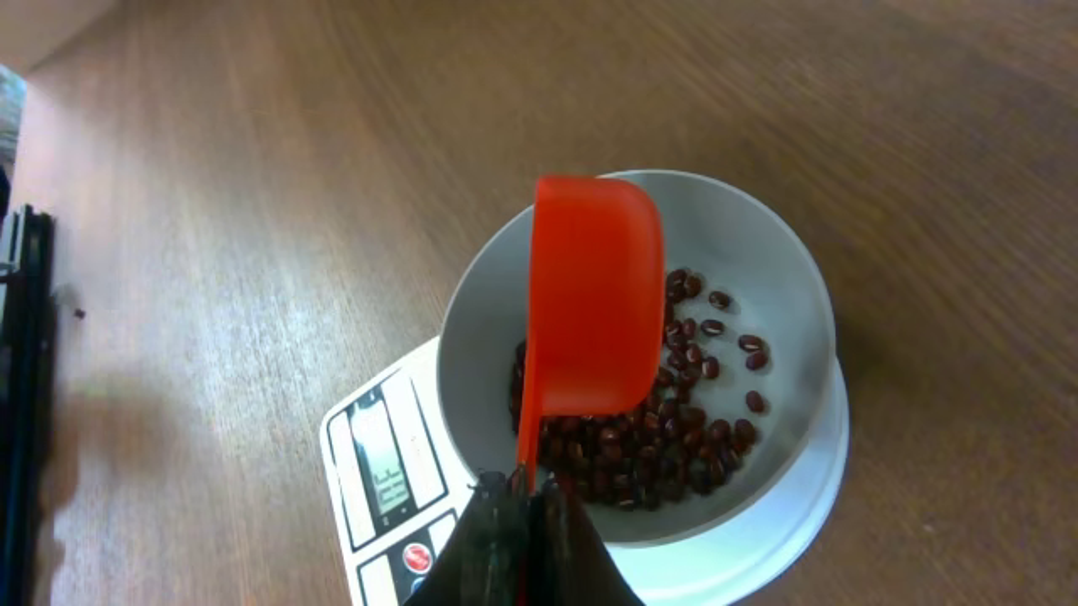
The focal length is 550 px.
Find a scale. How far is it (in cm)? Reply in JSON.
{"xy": [398, 478], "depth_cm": 24.4}
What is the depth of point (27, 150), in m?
0.61
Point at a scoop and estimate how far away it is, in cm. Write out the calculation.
Pixel: (597, 295)
Opposite edges: (528, 332), (659, 341)
Size in the image = sqrt((659 - 528)^2 + (341 - 332)^2) = 131 px
Real size ≈ 2.7 cm
Distance from the camera = focal length * real size / size in the image = 550 * 2.7 / 131 = 11.3 cm
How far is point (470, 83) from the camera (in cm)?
38.0
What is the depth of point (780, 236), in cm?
16.1
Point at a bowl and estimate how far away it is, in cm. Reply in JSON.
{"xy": [731, 241], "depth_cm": 18.4}
